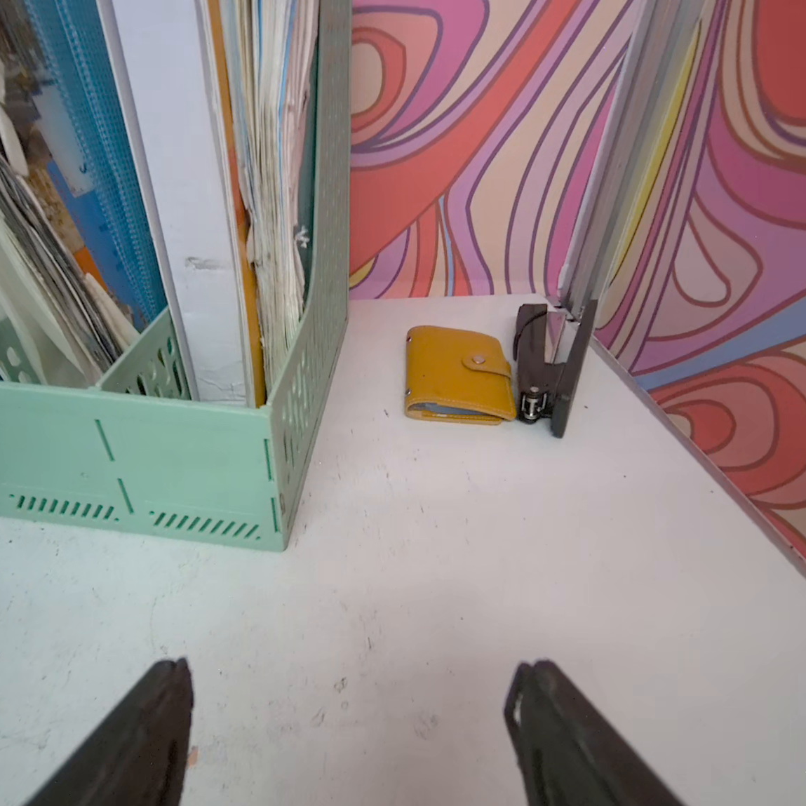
Q1. left or right of the gripper, the mustard-yellow wallet?
A: right B: left
A1. A

Q2. Is the mint-green file organiser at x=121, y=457 leftward or rightward of the gripper?
A: left B: right
A2. A

Q3. Approach-axis distance from fingertips to the mint-green file organiser, please.
A: 7.0 cm B: 13.9 cm
A3. B

